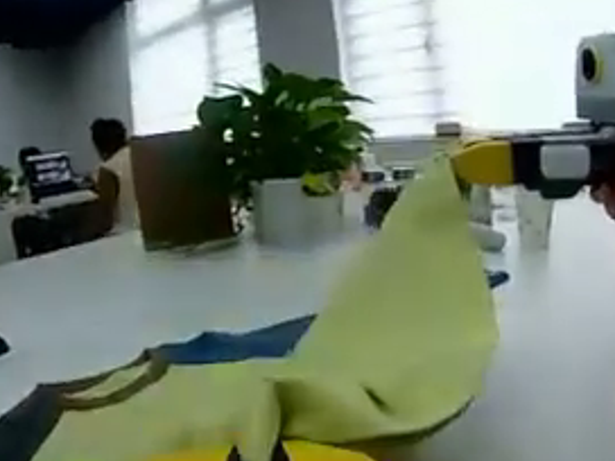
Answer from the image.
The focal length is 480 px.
Tell me the distance from the viewpoint to pixel (206,249).
Answer: approx. 97.8 cm
Relative to the camera, is pixel (240,12) nearer than pixel (410,453)? Return a boolean.
Answer: false
Which is farther out, pixel (503,91) or pixel (598,123)?
Answer: pixel (503,91)
How far is pixel (478,152) from me, looking through this camera?
Answer: approx. 28.3 cm
Check: pixel (394,37) nearer than 130 cm to camera? Return a boolean.
Answer: false
Measure pixel (410,453) to pixel (394,37), straight line.
Answer: approx. 255.6 cm
